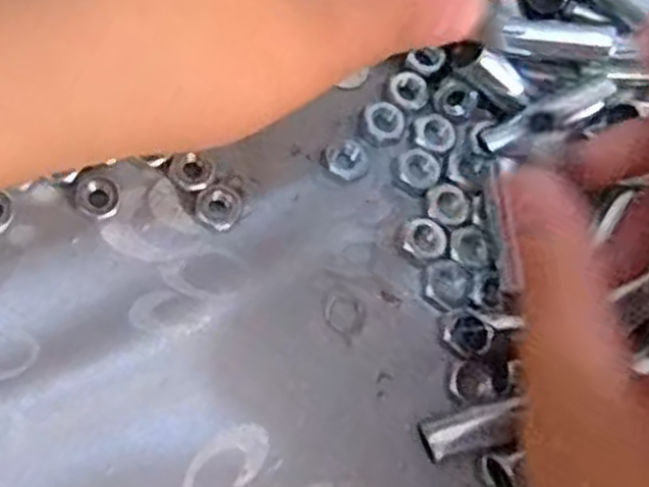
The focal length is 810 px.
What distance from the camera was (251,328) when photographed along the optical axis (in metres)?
0.236

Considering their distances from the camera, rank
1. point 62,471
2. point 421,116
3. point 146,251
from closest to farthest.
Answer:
point 62,471 → point 146,251 → point 421,116

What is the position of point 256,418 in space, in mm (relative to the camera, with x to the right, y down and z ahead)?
(-20, 47, 230)

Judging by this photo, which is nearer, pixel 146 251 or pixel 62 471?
pixel 62 471

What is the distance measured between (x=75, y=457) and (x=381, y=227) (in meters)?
0.111

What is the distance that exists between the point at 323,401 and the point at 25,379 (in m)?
0.082

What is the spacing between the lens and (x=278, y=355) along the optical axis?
0.237 metres

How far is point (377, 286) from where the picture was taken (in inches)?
9.94

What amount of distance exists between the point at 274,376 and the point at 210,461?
0.095 feet

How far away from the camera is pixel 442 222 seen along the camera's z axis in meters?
0.260

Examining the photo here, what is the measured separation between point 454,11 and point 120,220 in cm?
10.7

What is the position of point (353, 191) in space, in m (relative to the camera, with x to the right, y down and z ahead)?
(0.007, -0.016, 0.257)

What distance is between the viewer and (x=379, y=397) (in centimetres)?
24.4

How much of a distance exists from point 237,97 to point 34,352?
10.1 cm

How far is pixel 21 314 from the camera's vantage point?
21.7 cm

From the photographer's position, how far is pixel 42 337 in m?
0.218

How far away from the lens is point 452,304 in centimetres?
25.6

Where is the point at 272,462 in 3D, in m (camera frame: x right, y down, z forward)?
(-0.016, 0.058, 0.229)

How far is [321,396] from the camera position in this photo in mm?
239

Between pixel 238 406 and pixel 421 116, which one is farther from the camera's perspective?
pixel 421 116

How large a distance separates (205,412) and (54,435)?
41 mm

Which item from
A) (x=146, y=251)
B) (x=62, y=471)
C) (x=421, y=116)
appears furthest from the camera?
(x=421, y=116)

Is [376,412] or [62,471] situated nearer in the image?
[62,471]
